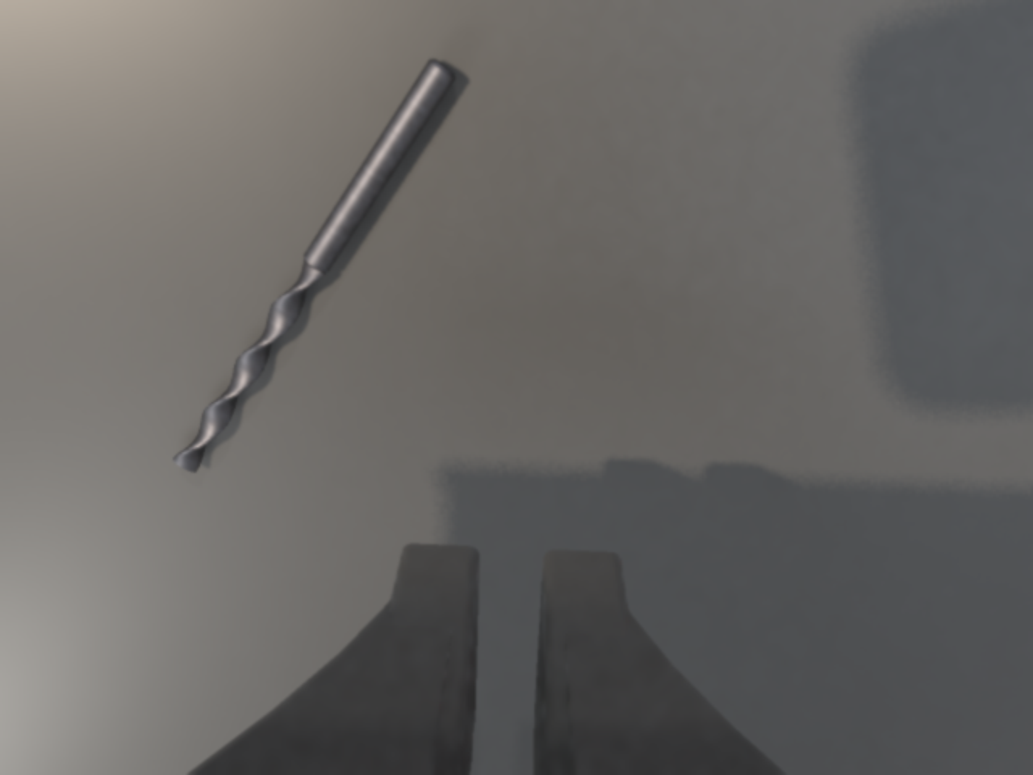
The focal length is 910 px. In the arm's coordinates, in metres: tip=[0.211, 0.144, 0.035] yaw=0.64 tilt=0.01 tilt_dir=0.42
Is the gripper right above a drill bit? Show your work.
Drill bit: at (326, 246)
Spot straight below the gripper: (512, 463)
Offset right in the picture ≈ -0.022 m
Offset up in the picture ≈ 0.029 m
Picture right, in the arm's axes = (cos(yaw), sin(yaw)) = (cos(0.64), sin(0.64)) = (0.802, 0.597)
Picture up, in the arm's axes = (-sin(yaw), cos(yaw)) = (-0.597, 0.802)
Move = offset right * picture right + offset up * picture up = -0.022 * (0.802, 0.597) + 0.029 * (-0.597, 0.802) = (-0.035, 0.010) m
Target = tip + move = (0.211, 0.144) + (-0.035, 0.010) = (0.176, 0.154) m
Length of the move = sqrt((-0.035)^2 + 0.010^2) = 0.036 m
Lined up (within 0.02 m)? 0.036 >= 0.02, so no
